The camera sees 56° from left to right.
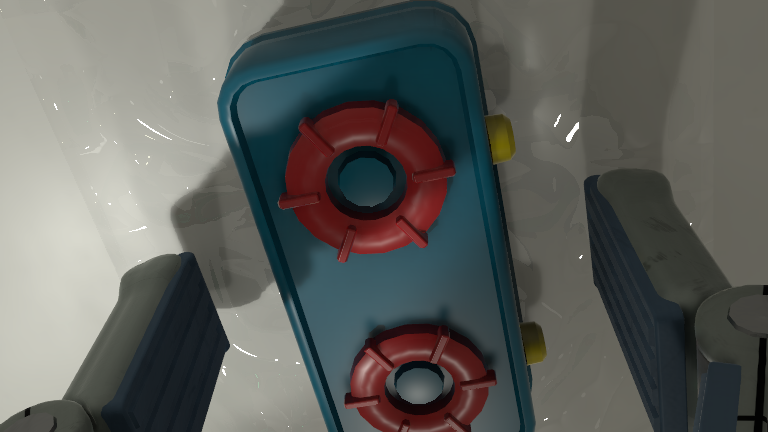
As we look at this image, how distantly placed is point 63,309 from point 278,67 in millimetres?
78

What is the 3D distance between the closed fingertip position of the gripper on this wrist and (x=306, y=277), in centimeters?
1.6

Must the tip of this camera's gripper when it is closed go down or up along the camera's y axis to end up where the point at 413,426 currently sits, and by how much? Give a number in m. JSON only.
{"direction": "down", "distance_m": 0.028}

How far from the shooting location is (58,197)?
0.138 metres

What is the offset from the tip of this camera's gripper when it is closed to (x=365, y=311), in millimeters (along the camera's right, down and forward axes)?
(-5, 4, 6)

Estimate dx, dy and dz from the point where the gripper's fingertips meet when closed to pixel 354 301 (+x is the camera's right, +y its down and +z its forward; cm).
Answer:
(-0.7, 0.2, 0.5)

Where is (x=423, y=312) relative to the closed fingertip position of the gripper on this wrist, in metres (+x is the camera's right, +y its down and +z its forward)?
(0.005, 0.004, 0.006)

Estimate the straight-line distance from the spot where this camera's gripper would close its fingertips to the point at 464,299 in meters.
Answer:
0.013

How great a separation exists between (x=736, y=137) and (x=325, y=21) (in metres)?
0.076

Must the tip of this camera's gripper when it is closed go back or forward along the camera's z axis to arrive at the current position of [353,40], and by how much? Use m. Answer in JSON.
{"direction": "back", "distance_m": 0.017}

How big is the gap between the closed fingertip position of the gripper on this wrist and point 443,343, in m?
0.013

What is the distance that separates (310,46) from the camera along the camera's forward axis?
0.111 m

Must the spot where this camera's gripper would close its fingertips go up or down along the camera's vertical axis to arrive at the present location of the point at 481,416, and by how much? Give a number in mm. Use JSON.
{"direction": "down", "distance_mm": 26}

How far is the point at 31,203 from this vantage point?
0.139m

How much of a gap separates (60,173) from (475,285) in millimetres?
80

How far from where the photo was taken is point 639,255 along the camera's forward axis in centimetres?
10.1

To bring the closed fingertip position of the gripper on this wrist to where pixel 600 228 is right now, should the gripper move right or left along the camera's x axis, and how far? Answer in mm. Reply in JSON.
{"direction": "right", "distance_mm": 32}

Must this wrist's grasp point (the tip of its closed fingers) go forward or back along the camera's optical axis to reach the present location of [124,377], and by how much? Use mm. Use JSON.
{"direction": "back", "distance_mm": 24}

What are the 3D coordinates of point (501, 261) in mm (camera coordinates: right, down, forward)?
(20, 8, 125)

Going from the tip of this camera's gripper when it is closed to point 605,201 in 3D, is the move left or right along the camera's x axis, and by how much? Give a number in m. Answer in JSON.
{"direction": "right", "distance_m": 0.034}
